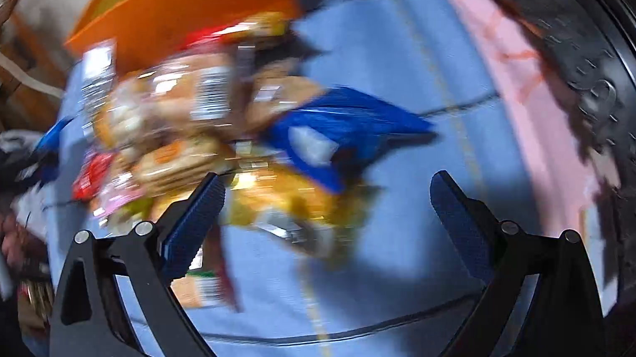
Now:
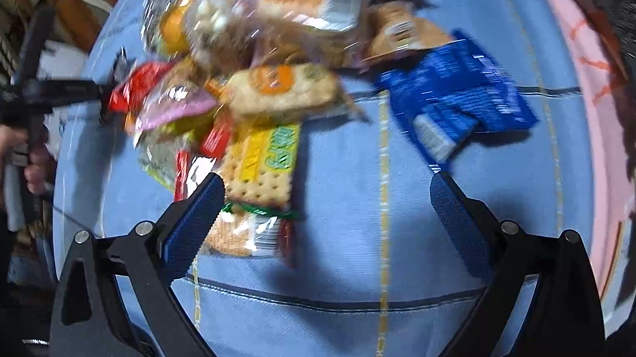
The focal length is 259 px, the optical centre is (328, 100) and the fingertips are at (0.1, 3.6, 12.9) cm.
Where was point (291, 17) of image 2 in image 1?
[179, 112]
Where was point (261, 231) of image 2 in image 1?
[205, 286]
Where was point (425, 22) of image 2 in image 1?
[297, 80]
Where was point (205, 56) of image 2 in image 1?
[130, 151]
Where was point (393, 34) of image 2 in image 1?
[267, 101]
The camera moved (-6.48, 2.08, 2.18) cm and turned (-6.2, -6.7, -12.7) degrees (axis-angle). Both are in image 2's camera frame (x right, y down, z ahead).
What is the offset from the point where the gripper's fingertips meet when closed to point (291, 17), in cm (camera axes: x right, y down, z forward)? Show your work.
Match in image 1: (179, 112)
Lens distortion: too large to triangulate
Depth ≈ 15.9 cm
Right of the camera ≈ -2.4 cm
Down from the camera ≈ -5.4 cm
Offset = (right, down, depth) − fingertips = (-2.4, -5.4, 15.9) − (0.1, 3.6, 12.9) = (-2.5, -9.0, 3.0) cm
Between the fingers? no
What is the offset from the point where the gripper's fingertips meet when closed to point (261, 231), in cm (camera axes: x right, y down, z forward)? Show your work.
Match in image 1: (205, 286)
Lens distortion: too large to triangulate
Depth ≈ 15.5 cm
Right of the camera ≈ -4.5 cm
Down from the camera ≈ 8.9 cm
Offset = (right, down, depth) − fingertips = (-4.5, 8.9, 15.5) − (0.1, 3.6, 12.9) = (-4.6, 5.3, 2.6) cm
Between the fingers? no
